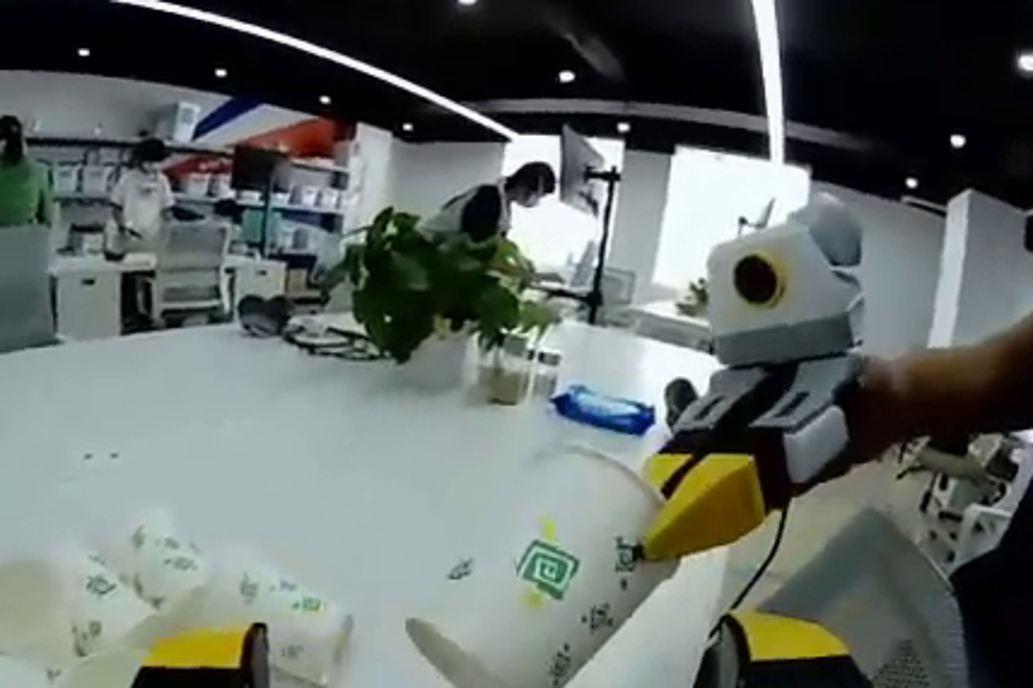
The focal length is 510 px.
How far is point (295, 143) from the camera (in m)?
5.563
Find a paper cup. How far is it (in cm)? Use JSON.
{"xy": [539, 604], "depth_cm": 13.8}
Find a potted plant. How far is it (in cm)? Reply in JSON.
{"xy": [433, 290], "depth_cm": 81.0}
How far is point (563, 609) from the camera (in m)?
0.139
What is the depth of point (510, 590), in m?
0.141
